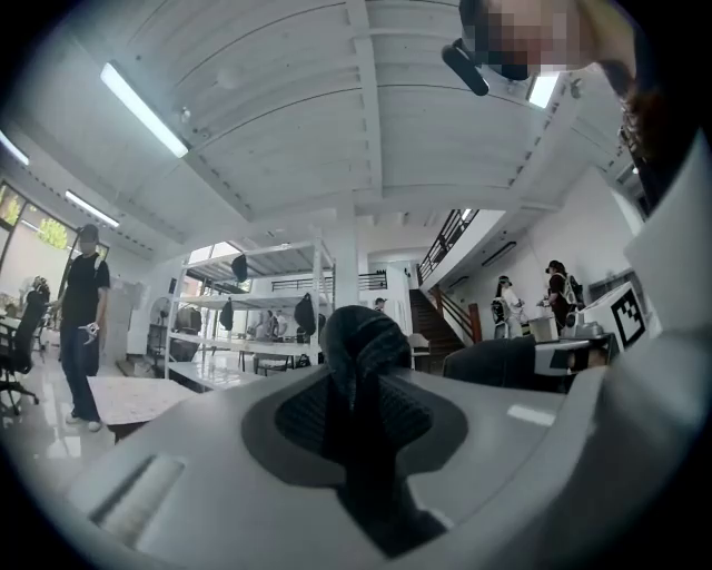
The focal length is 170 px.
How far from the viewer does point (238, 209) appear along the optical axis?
1.969 m

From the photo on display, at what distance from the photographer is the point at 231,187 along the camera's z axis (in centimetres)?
176.2

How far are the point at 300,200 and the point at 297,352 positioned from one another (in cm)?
197.3

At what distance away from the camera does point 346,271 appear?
5.558 feet

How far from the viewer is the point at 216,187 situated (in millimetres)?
1545

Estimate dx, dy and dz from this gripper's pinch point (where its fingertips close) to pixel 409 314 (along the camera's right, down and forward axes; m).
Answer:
(1.237, 0.656, 3.296)

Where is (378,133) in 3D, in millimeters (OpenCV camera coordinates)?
(238, -1284, 1159)

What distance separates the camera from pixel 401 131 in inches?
50.35

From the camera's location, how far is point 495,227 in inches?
89.30

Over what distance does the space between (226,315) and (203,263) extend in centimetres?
81.8

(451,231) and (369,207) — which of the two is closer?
(369,207)

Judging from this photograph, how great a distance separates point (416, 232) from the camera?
7.439 m

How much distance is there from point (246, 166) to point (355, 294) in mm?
1917

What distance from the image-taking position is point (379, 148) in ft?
4.295

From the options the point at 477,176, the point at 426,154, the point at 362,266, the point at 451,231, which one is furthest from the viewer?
the point at 362,266

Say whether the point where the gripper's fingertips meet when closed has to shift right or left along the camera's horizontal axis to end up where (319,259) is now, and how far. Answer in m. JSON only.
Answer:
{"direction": "left", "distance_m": 0.251}

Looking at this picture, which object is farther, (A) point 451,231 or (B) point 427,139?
(A) point 451,231

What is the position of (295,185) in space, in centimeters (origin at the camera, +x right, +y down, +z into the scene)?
(-71.4, -122.7, 191.2)

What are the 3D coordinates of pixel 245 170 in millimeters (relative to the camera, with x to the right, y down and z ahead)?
(-1253, -1307, 1572)

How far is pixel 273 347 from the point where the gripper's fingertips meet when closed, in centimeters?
125.6

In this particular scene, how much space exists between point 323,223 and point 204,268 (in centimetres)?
165.3

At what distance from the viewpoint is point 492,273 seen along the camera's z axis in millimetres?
3667

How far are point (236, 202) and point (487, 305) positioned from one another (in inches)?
238.70

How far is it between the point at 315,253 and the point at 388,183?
1.436m

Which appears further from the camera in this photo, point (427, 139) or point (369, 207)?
point (369, 207)

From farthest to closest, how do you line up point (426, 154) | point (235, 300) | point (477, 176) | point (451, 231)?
point (451, 231) → point (477, 176) → point (426, 154) → point (235, 300)

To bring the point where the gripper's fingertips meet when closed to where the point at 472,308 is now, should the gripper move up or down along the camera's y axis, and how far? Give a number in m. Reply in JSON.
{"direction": "down", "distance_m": 0.564}
